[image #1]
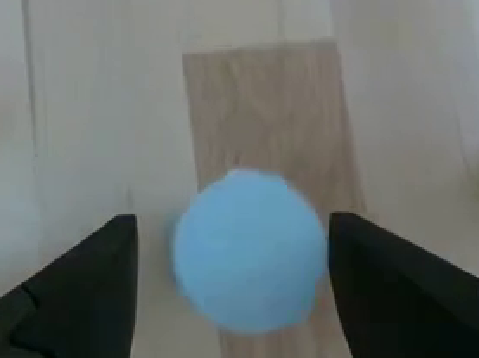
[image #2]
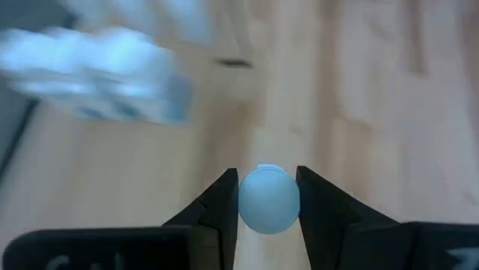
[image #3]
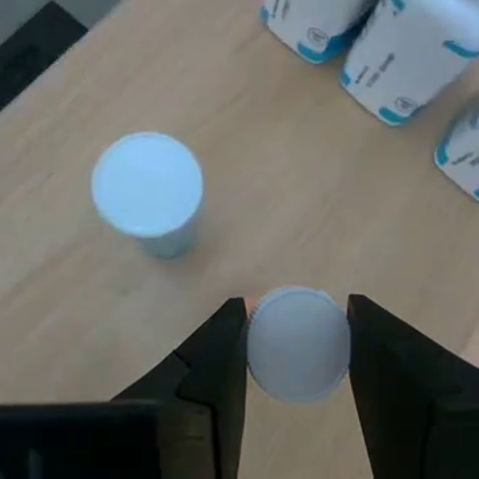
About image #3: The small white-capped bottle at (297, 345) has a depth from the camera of 9.7 centimetres.
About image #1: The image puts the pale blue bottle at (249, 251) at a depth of 9.4 centimetres.
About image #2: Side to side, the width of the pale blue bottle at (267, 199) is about 2.4 centimetres.
